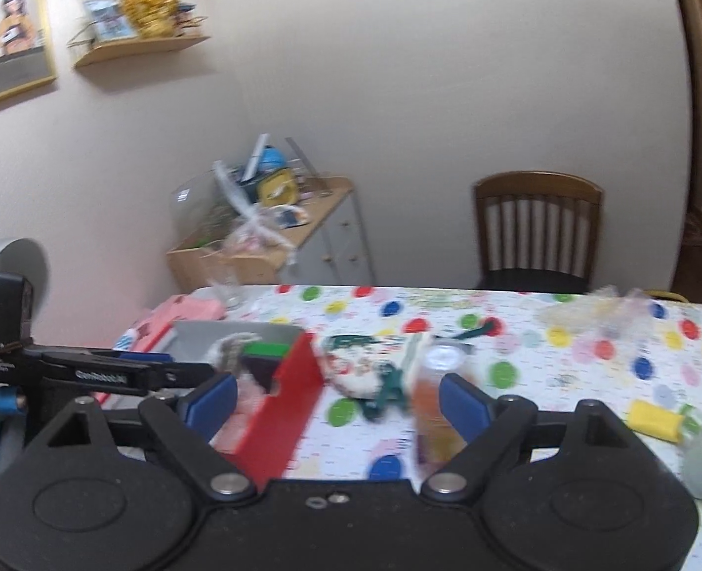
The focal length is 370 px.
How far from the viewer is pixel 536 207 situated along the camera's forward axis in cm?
109.8

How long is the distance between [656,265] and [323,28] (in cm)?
143.8

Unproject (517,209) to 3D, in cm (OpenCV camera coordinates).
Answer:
(55.2, -25.3, 111.5)

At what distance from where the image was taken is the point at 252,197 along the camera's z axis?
0.990m

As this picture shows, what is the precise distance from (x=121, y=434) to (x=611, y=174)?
131.8 cm

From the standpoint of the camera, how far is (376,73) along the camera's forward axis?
1029mm

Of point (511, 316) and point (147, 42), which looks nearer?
point (511, 316)

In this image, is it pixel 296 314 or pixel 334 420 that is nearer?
pixel 334 420

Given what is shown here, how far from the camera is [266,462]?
0.369m

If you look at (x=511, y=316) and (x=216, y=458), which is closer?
(x=216, y=458)

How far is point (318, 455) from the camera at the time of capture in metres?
0.424

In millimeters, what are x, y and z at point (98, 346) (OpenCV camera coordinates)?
(-585, 139, 701)

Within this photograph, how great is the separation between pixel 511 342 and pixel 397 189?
2.750 feet

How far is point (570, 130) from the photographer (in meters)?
0.924

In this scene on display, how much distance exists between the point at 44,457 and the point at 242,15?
1414 mm

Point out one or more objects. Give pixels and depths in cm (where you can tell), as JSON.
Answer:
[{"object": "bottle", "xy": [433, 411]}, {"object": "box", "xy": [289, 399], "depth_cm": 42.5}]

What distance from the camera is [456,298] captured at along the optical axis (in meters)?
0.632

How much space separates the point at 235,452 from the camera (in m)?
0.324
